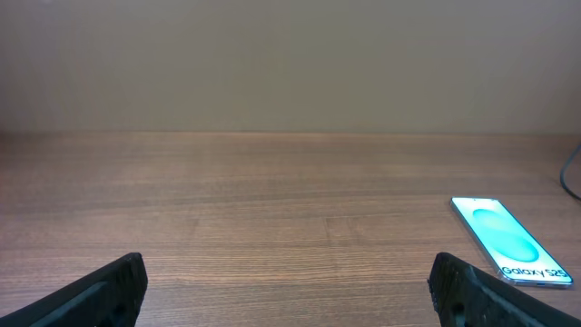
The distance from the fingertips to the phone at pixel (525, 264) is 13.8 inches.
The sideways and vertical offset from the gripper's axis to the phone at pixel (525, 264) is 10.2 inches right and 6.6 inches down.
